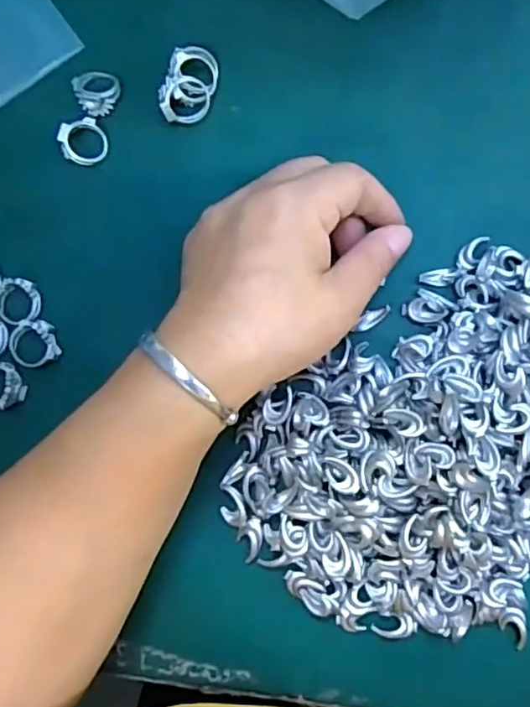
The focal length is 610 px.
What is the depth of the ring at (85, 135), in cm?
29.2
